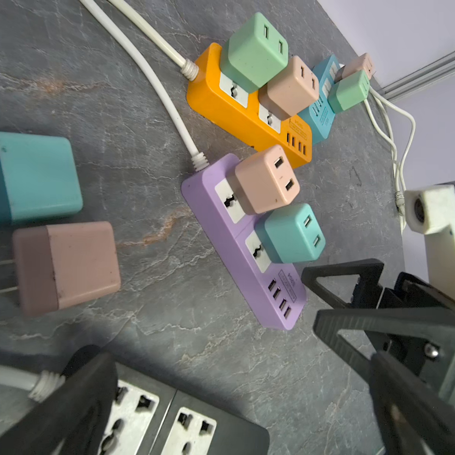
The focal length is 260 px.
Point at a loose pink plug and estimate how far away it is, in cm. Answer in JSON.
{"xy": [69, 267], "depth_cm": 13.5}
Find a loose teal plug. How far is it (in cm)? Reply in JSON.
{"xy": [22, 177], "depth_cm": 12.8}
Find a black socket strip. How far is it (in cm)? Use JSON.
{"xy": [183, 429], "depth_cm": 15.9}
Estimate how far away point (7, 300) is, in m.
0.138
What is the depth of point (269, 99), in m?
0.251
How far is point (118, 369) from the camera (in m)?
0.140
